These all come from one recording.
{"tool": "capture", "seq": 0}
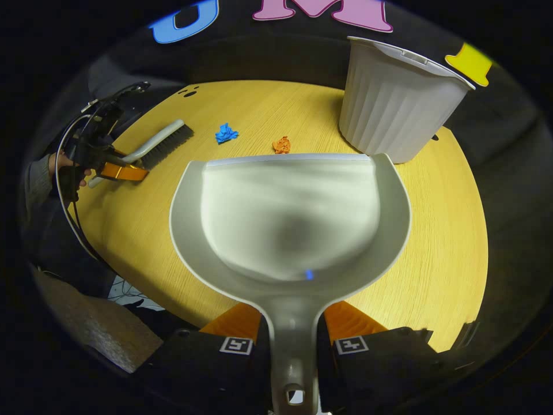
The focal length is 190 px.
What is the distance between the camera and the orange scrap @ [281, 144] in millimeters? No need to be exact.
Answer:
312 millimetres
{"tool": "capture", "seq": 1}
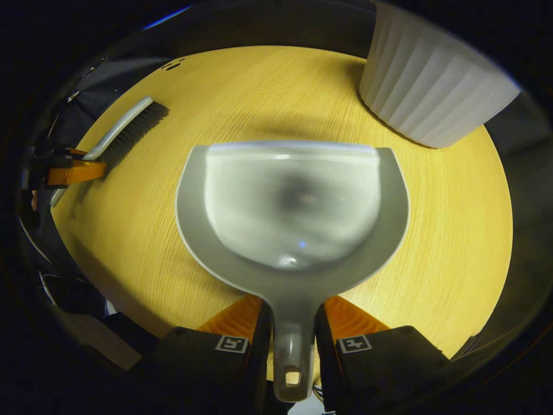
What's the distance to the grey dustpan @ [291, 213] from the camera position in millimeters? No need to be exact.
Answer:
170 millimetres
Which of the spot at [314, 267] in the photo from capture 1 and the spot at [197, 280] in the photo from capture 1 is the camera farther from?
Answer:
the spot at [197, 280] in the photo from capture 1
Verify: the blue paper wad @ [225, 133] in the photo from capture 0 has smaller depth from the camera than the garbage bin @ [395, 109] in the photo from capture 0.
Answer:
nope
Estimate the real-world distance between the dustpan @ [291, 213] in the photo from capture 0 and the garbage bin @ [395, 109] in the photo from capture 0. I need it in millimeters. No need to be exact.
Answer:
216 millimetres
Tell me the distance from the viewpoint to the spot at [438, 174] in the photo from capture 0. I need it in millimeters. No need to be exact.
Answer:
270 millimetres
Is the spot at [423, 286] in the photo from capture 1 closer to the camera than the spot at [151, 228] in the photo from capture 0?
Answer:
yep
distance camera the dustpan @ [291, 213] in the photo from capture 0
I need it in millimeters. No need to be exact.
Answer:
173 millimetres
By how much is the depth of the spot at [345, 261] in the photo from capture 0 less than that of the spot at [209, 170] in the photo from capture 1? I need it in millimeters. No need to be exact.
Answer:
38 millimetres
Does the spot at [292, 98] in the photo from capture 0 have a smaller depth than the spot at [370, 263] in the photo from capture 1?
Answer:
nope
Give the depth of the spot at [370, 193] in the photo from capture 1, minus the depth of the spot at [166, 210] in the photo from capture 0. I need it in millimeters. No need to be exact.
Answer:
-121 millimetres
